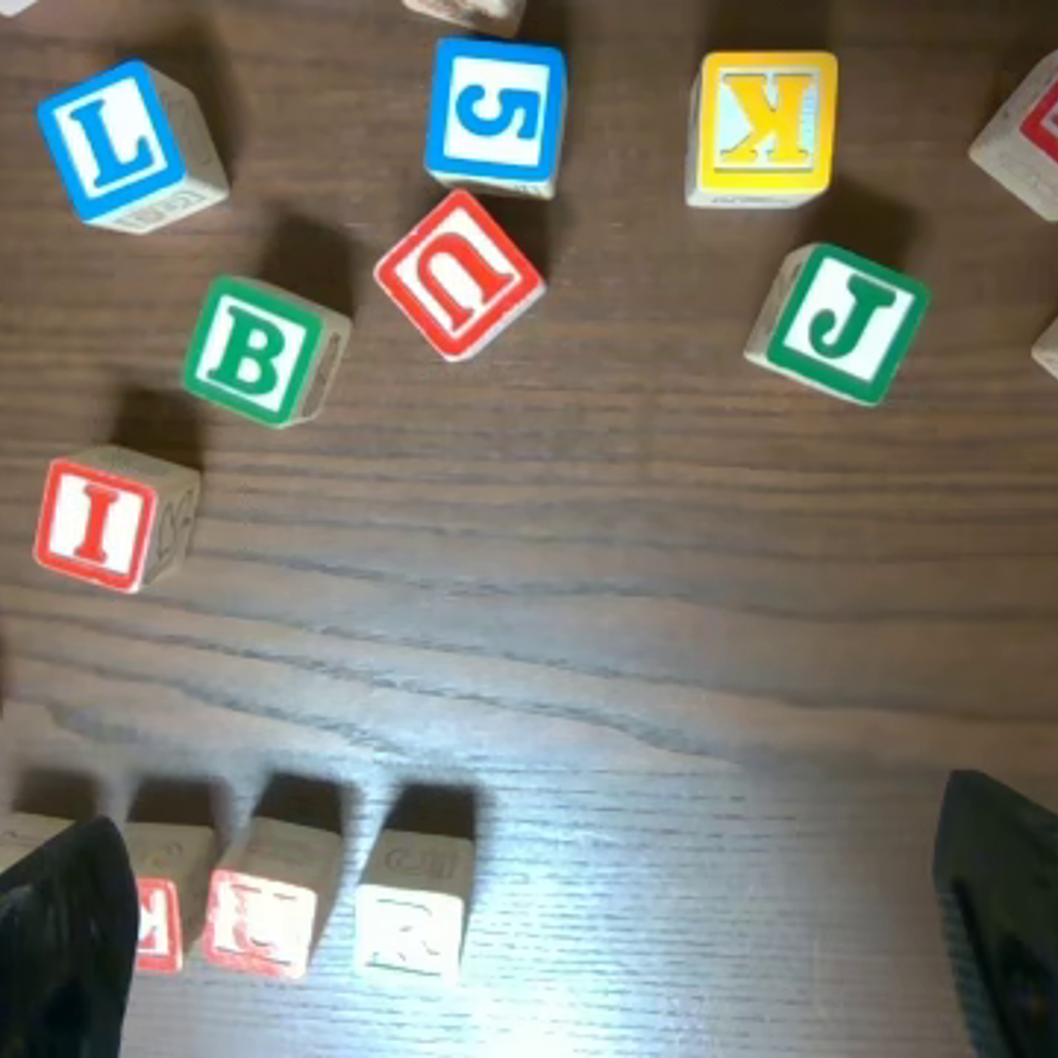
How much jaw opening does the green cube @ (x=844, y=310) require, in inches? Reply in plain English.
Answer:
The breadth of the green cube @ (x=844, y=310) is about 1.3 inches.
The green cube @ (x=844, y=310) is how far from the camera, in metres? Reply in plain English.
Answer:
The distance between the lens and the green cube @ (x=844, y=310) is 0.221 metres.
